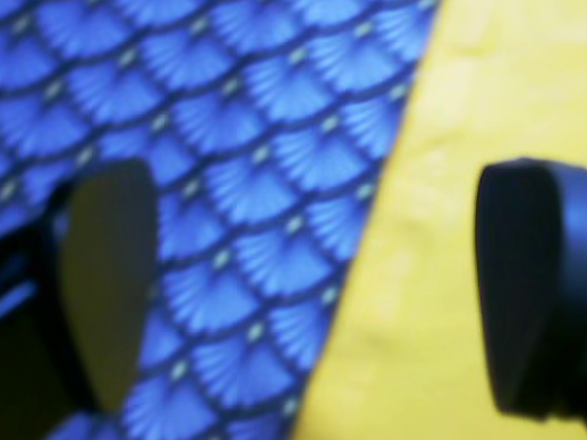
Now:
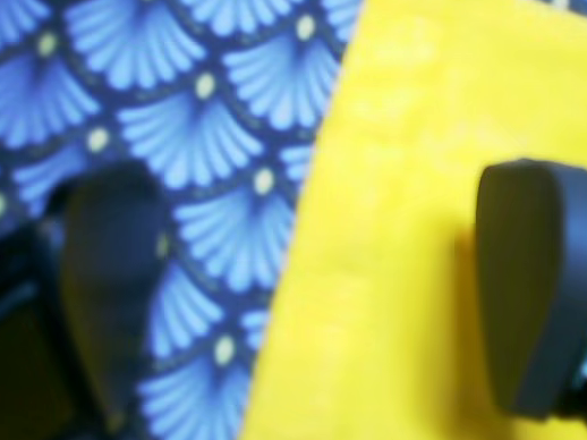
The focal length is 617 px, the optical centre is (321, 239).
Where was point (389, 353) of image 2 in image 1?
[529, 7]
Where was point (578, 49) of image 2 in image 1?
out of view
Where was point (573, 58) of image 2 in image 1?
out of view
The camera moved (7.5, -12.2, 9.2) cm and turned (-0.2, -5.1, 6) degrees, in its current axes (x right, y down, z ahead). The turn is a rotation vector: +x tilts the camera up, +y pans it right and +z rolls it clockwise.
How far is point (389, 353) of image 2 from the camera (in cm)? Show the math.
In image 1: (529, 7)
Lens distortion: small
With the camera's turn undone = (529, 7) rotated by (0.2, 5.1, -6) degrees = (566, -27)
Parallax in y = -27 - 353 = -380 px
Pixels from centre = -27 - 239 = -266 px
Depth = (focal length · move down - pixels from centre · move ahead) / parallax = (617 · (-12.2) - (-266) · 9.2) / (-380) = (-7527.4 - (-2447.2)) / (-380) = -5080.2 / (-380) = 13.4 cm
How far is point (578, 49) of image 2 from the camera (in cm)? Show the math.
In image 1: out of view, so can't triangulate
Depth ≈ 14.4 cm
